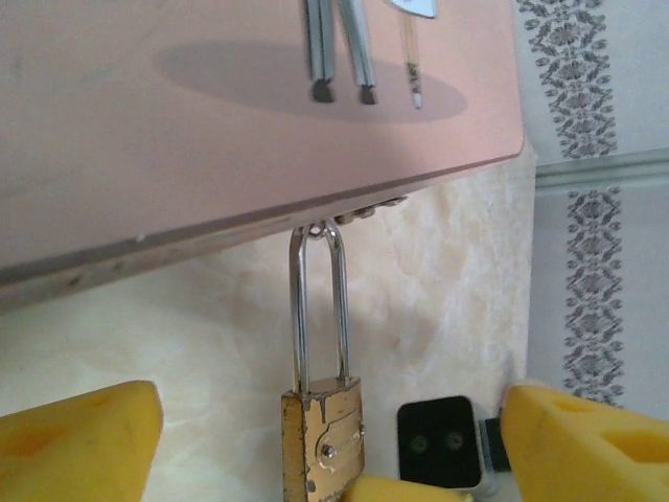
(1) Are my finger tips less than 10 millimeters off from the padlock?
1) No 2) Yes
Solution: 1
